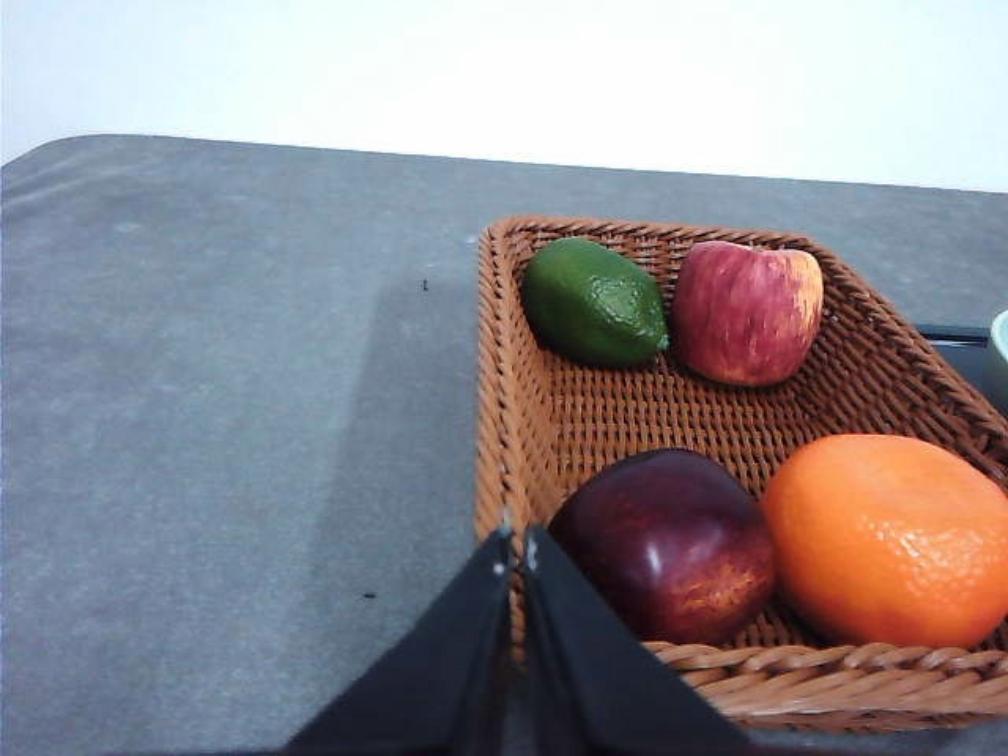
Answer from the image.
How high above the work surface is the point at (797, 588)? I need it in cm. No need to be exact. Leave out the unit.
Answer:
4
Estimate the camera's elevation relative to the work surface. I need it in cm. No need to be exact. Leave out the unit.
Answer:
21
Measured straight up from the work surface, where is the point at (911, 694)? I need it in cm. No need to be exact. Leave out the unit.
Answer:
6
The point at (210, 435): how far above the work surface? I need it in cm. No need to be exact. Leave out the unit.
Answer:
0
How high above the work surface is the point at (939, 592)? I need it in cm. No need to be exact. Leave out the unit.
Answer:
6
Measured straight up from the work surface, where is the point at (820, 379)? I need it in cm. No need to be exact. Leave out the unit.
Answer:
3
